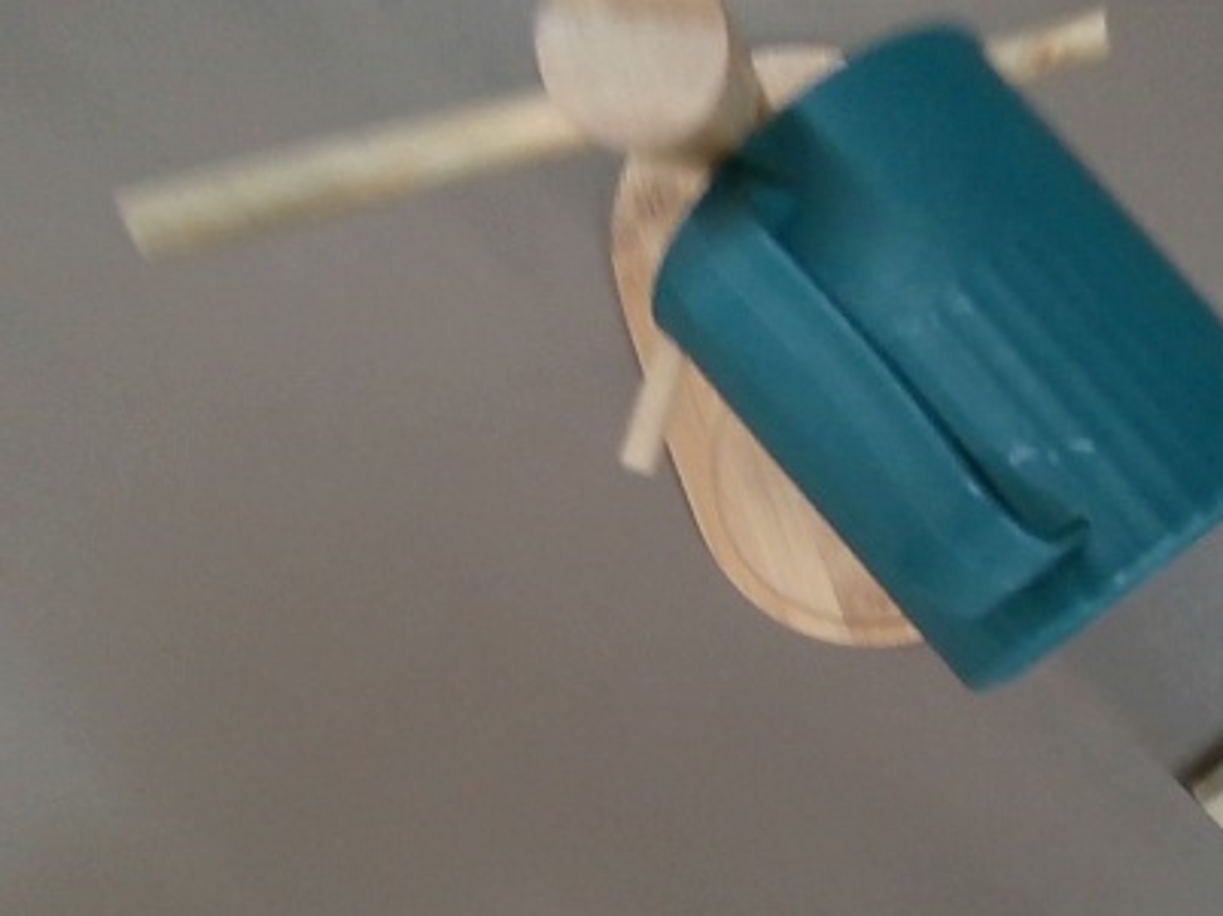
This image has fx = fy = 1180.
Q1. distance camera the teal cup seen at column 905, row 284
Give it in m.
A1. 0.181

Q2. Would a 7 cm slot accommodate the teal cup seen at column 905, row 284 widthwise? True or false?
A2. false

